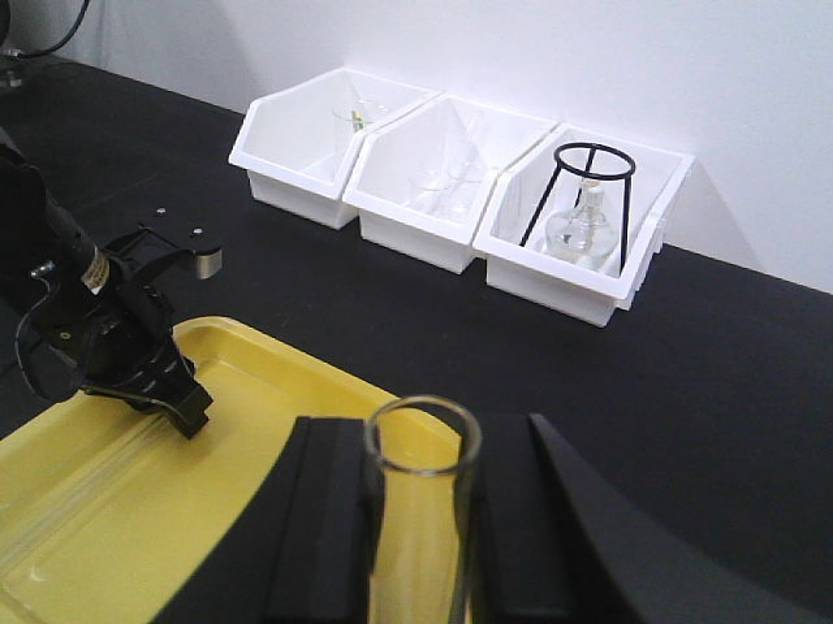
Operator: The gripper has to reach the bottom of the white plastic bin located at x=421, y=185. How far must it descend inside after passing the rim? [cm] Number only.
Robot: 10.2
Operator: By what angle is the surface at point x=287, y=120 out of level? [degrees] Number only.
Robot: 86
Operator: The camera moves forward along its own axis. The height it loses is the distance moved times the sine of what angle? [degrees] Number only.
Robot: 38
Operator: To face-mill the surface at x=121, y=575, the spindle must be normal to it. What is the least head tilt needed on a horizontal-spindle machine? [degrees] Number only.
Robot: 89
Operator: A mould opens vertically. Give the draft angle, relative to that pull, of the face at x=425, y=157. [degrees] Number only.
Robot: 7
